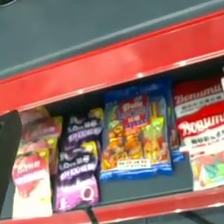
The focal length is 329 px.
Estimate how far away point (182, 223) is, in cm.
101.7
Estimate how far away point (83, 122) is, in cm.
83.4
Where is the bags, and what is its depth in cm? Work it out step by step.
Pixel: (136, 142)
Opposite edges: (104, 130), (168, 129)
Size in the image = √((168 - 104)² + (130 - 129)²) = 64 px
Physical size ≈ 15.1 cm
Distance = focal length · physical size / size in the image = 329 · 15.1 / 64 = 77.6 cm
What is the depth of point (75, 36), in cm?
35.6
